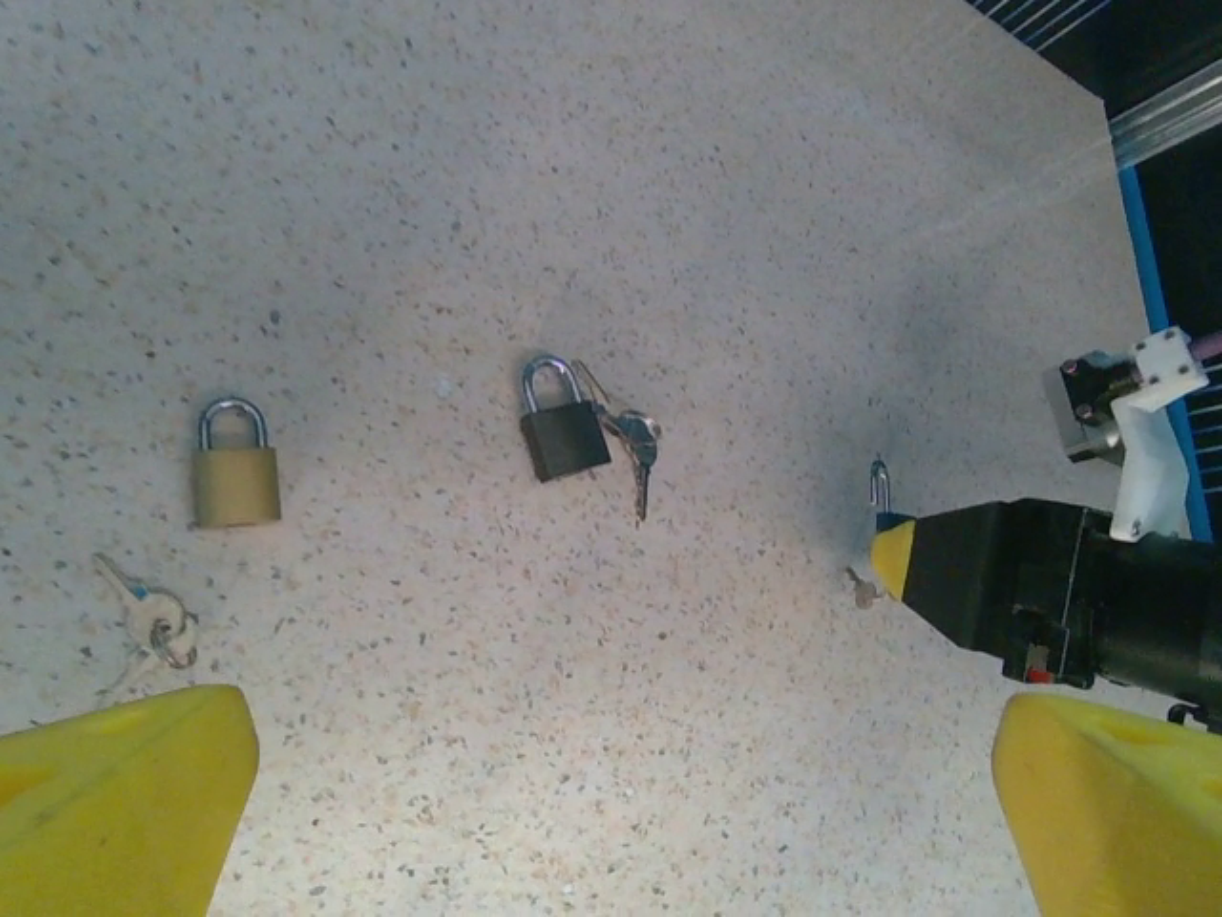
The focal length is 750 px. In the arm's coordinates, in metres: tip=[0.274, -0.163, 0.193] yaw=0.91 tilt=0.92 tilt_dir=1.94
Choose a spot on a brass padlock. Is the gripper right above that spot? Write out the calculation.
Brass padlock: at (239, 480)
Where the gripper would land: (308, 692)
Error right in the image ≈ -0.031 m
Error up in the image ≈ 0.064 m
Image right, in the arm's axes = (cos(yaw), sin(yaw)) = (cos(0.91), sin(0.91)) = (0.614, 0.790)
Image up, in the arm's axes = (-sin(yaw), cos(yaw)) = (-0.790, 0.614)
Move = error right × image right + error up × image up = -0.031 × (0.614, 0.790) + 0.064 × (-0.790, 0.614) = (-0.070, 0.015) m
New position = tip + move = (0.274, -0.163) + (-0.070, 0.015) = (0.204, -0.148) m
Distance to move = √((-0.070)² + 0.015²) = 0.072 m
Lined up (within 0.02 m)? 0.072 ≥ 0.02, so no
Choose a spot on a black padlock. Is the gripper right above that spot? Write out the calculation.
Black padlock: at (568, 436)
Where the gripper would land: (308, 692)
Error right in the image ≈ 0.086 m
Error up in the image ≈ 0.098 m
Image right, in the arm's axes = (cos(yaw), sin(yaw)) = (cos(0.91), sin(0.91)) = (0.614, 0.790)
Image up, in the arm's axes = (-sin(yaw), cos(yaw)) = (-0.790, 0.614)
Move = error right × image right + error up × image up = 0.086 × (0.614, 0.790) + 0.098 × (-0.790, 0.614) = (-0.025, 0.128) m
New position = tip + move = (0.274, -0.163) + (-0.025, 0.128) = (0.249, -0.035) m
Distance to move = √((-0.025)² + 0.128²) = 0.130 m
Lined up (within 0.02 m)? 0.130 ≥ 0.02, so no
